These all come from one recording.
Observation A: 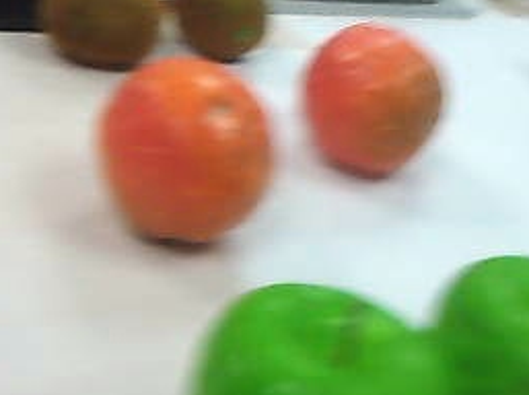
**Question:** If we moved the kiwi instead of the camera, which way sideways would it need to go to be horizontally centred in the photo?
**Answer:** right

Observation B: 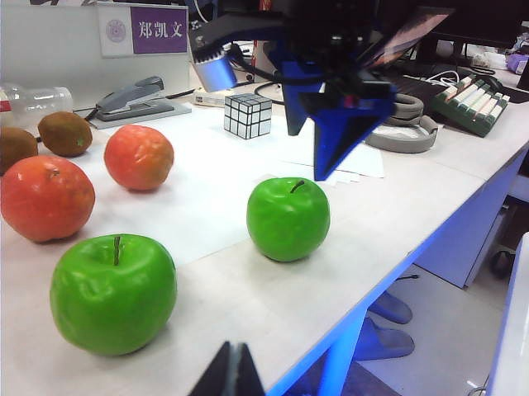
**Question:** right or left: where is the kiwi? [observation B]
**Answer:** left

